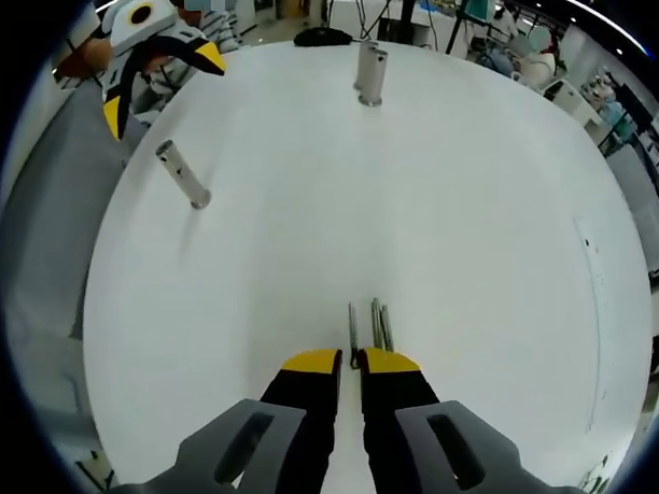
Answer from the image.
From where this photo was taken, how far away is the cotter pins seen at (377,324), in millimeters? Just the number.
127
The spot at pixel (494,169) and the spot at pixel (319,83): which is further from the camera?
spot at pixel (319,83)
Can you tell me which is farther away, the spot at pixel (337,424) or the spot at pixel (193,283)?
spot at pixel (193,283)
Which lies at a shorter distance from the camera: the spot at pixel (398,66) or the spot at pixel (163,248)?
spot at pixel (163,248)
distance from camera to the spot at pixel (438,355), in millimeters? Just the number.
118
